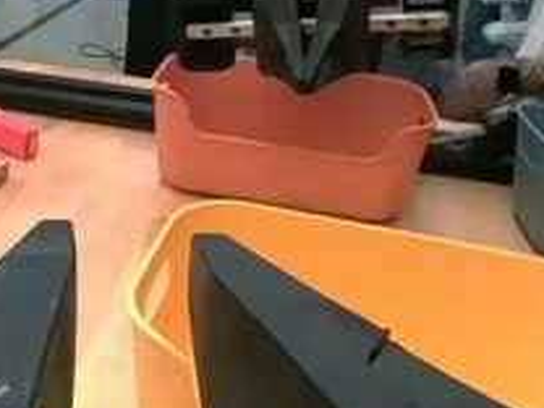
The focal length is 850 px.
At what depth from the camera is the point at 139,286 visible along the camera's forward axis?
34.9 cm

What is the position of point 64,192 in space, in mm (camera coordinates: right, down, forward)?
(-154, -8, 614)

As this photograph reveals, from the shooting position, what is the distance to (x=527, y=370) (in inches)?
17.13

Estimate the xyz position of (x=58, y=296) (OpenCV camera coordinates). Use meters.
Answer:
(-0.021, 0.009, 0.082)

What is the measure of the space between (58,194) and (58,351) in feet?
1.81

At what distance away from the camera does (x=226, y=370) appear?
0.09m

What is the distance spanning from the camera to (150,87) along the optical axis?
90.3cm

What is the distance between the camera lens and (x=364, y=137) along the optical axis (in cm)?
72.5

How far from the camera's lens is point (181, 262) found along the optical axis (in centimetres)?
41.3

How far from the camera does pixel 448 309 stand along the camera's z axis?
0.44 metres

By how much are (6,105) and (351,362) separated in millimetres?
744

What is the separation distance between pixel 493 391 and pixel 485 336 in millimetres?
26

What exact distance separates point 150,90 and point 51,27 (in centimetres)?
359.6

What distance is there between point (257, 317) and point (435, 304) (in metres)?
0.36

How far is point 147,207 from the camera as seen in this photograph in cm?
61.3

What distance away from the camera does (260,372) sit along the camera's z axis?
83 mm

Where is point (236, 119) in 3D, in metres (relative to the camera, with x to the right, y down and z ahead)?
(-0.033, -0.073, 0.734)
